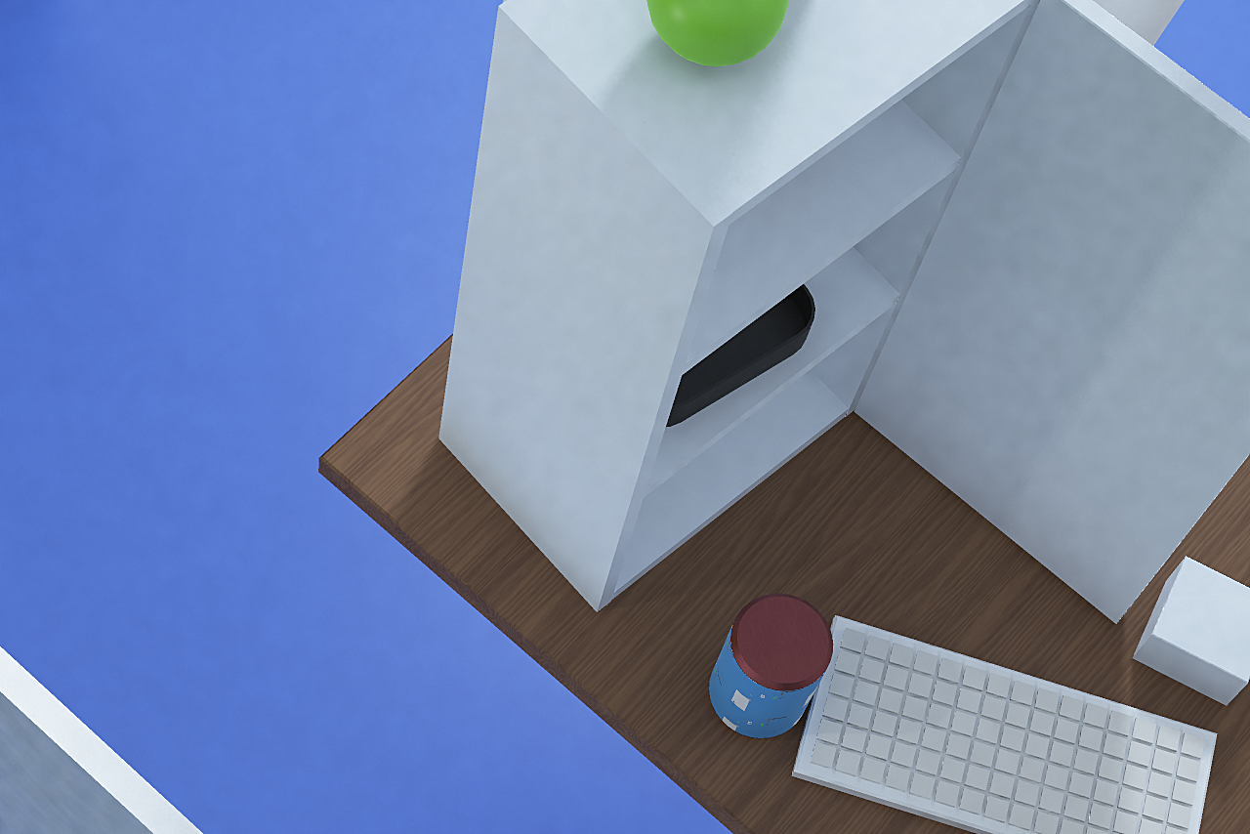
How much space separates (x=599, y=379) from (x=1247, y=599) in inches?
23.01

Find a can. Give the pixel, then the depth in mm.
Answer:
(770, 665), 1862 mm

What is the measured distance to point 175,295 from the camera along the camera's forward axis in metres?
3.102

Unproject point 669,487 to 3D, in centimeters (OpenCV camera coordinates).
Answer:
(3.4, 5.4, 202.0)

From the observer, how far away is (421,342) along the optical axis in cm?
311.5

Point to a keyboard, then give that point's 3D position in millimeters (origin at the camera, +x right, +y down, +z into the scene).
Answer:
(994,744), at (274, 243, 1960)

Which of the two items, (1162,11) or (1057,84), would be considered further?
(1162,11)

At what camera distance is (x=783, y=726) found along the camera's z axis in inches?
76.18

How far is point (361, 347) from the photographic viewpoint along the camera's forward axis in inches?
122.14

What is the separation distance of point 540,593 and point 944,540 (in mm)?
319

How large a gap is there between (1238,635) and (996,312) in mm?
340

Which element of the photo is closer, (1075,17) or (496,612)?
(1075,17)

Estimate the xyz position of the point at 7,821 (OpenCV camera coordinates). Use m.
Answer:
(-0.448, 0.294, 1.915)

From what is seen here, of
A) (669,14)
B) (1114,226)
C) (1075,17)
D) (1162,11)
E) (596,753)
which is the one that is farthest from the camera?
(596,753)

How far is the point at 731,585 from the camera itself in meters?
2.006

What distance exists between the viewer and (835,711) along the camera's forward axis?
1.953 metres

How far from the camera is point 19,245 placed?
3.106m

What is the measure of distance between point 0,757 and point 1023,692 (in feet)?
2.456

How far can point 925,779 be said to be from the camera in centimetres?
193.8
